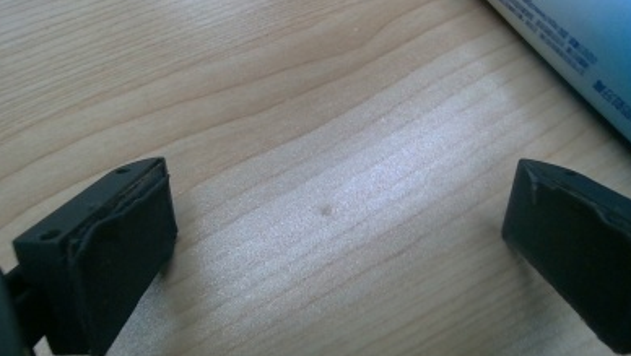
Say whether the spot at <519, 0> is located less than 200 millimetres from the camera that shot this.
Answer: yes
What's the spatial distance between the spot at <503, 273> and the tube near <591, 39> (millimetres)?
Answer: 73
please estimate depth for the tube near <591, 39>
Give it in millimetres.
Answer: 102
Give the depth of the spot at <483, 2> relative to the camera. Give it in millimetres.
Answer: 136
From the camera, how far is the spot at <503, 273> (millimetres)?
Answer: 97
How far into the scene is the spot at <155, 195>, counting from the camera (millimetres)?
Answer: 79
